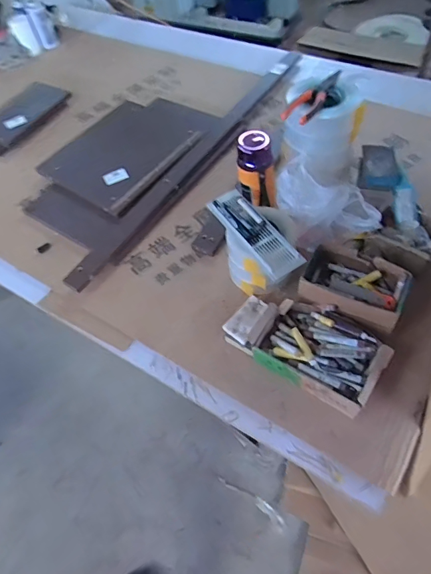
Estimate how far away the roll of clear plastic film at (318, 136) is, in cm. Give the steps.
Edges: (329, 75), (329, 185)
Real span ≈ 22.6 cm
Apparent span = 185 - 75 = 110 px
Focal length ≈ 420 px
Distance from the camera = focal length × real span / apparent span = 420 × 22.6 / 110 = 86.3 cm
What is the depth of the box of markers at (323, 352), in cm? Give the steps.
Edges: (272, 321), (377, 383)
Real span ≈ 23.3 cm
Apparent span = √((377 - 272)² + (383 - 321)²) = 122 px
Distance from the camera = focal length × real span / apparent span = 420 × 23.3 / 122 = 80.2 cm
